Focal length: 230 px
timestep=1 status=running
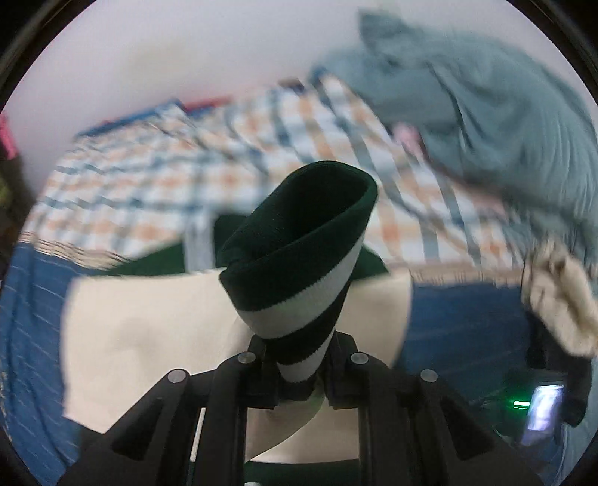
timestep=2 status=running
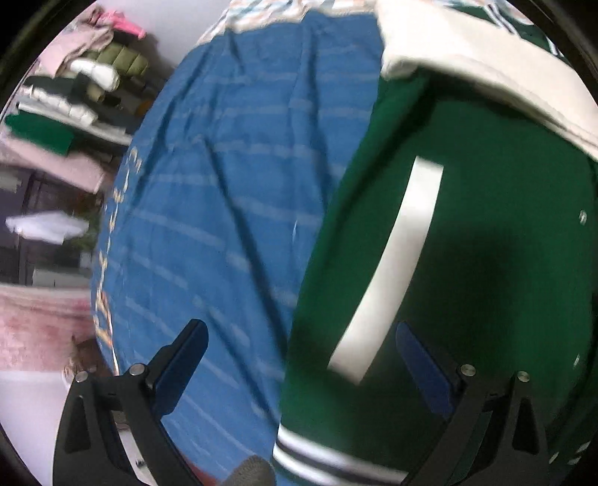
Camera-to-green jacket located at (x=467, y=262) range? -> 13.1 cm
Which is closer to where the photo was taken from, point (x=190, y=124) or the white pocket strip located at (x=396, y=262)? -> the white pocket strip located at (x=396, y=262)
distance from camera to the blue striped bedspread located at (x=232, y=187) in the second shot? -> 23.6 cm
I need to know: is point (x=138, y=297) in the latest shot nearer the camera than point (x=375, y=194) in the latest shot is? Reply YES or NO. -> NO
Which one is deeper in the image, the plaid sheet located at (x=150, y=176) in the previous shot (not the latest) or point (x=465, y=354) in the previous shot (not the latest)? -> the plaid sheet located at (x=150, y=176) in the previous shot (not the latest)
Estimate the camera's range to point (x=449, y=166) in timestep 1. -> 36.0 cm
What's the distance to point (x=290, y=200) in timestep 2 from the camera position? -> 20.3 cm
